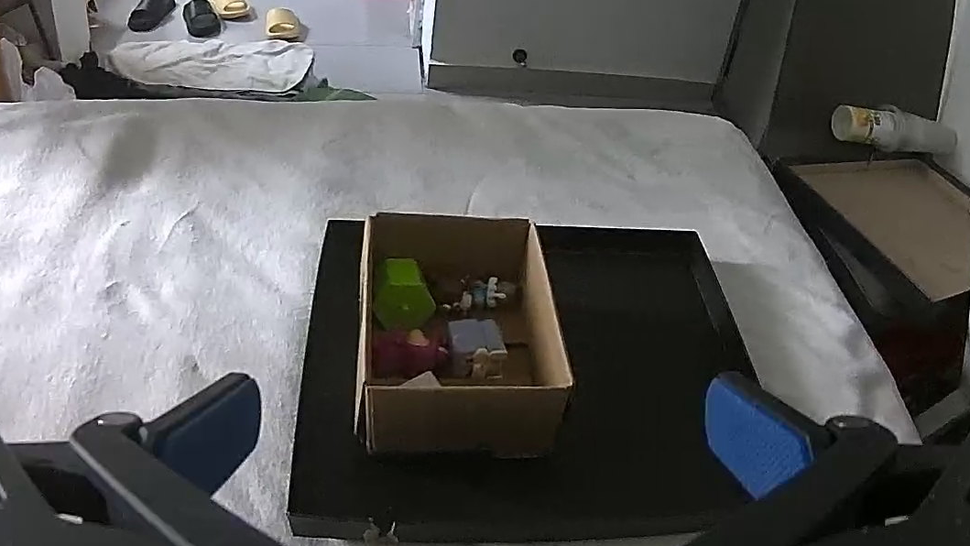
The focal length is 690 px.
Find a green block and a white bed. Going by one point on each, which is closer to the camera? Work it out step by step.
Green block: pixel (404, 292), depth ≈ 59.6 cm
White bed: pixel (38, 246), depth ≈ 66.2 cm
Depths: 59.6 < 66.2
Closer to the camera: green block
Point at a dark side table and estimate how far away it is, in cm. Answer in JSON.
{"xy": [889, 210], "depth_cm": 92.2}
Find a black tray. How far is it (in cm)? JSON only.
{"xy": [633, 329], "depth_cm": 66.8}
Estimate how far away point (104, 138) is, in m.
0.832
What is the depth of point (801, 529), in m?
0.066
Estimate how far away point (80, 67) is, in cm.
174.4
